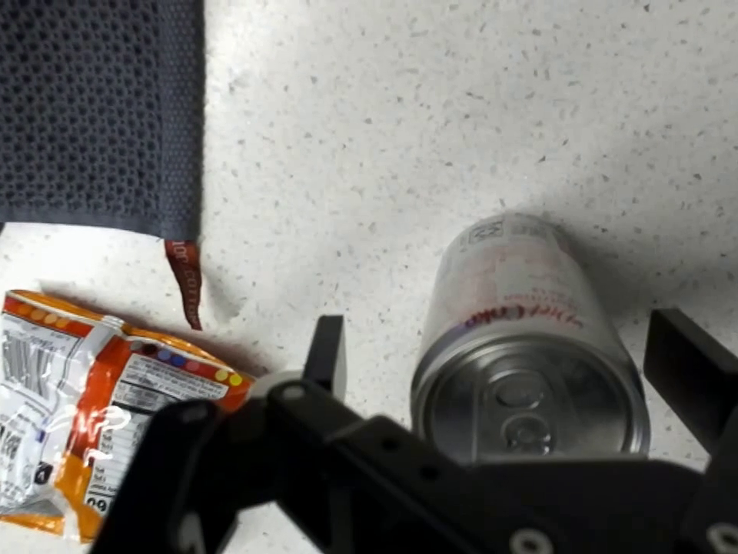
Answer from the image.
What's the z-distance of the spot at pixel (629, 310) from the camera (centimetres)? A rough figure will do.

~21 centimetres.

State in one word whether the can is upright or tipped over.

Upright

From the can at (521, 331), how far is the spot at pixel (6, 75) (centimetres)? A rough figure will do.

~21 centimetres.

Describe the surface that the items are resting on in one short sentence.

The items are on a white surface with small grey speckles.

Report the depth value at the spot at pixel (36, 80). Give it in centimetres. A rough figure will do.

~22 centimetres.

Distance of the can at (521, 331) from the lens (centimetres)? A rough figure will do.

~12 centimetres.

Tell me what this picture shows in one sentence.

A black gripper is positioned around a silver Diet Coke can, with an orange and white snack bag and a dark grey textured cloth to the left.

